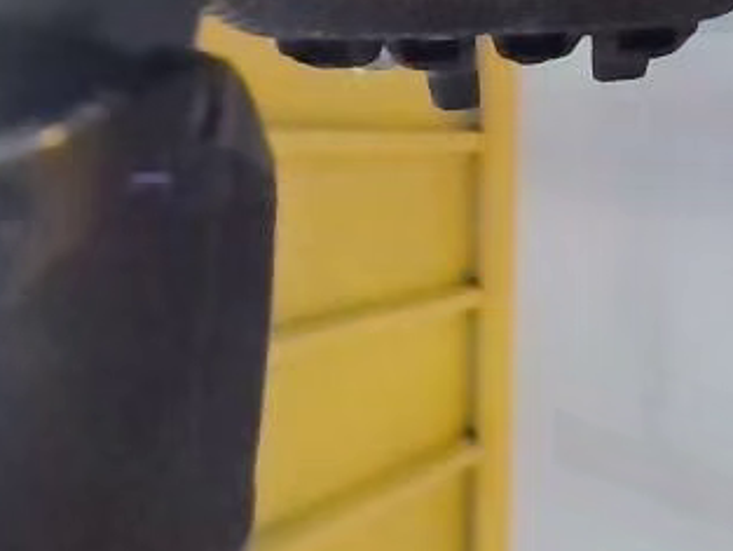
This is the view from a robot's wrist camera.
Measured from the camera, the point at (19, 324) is 44 millimetres away.
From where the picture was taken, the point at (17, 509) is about 43 millimetres away.
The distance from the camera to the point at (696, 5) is 71 millimetres.
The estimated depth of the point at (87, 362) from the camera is 46 millimetres.
